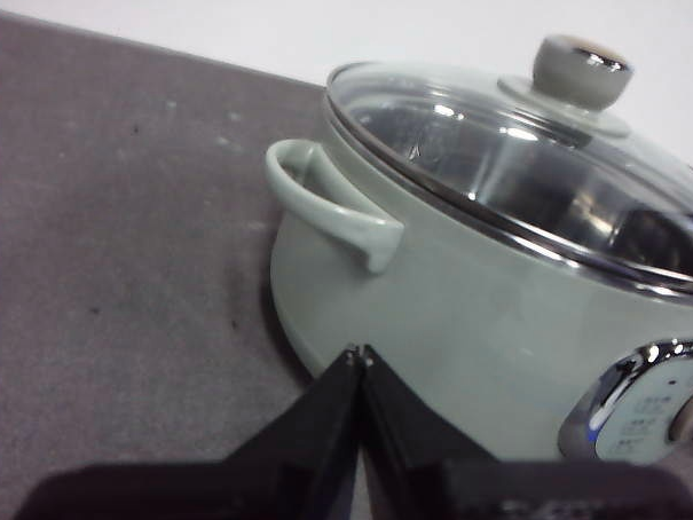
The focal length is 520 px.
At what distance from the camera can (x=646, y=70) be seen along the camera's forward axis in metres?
0.824

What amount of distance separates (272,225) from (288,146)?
18.0 centimetres

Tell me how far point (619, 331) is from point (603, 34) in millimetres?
754

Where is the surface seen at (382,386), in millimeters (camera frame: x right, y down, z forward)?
(7, 26, 105)

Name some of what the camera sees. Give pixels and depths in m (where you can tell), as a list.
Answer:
- steamer (465, 327): 0.199 m
- side handle (329, 201)

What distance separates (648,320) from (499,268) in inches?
2.27

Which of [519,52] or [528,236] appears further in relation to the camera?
[519,52]

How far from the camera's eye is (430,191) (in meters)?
0.194

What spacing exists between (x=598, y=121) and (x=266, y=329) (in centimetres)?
21.2

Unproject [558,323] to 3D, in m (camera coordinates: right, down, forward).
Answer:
(0.077, 0.023, 0.187)

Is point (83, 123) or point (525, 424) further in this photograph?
point (83, 123)

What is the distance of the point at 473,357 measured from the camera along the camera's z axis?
202mm

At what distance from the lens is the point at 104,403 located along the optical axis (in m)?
0.243

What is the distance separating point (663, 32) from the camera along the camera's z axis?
78.9 centimetres

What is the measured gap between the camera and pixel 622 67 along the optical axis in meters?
0.235

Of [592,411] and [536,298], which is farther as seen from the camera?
[592,411]

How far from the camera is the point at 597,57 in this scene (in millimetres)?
232

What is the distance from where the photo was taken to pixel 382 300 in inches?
8.48
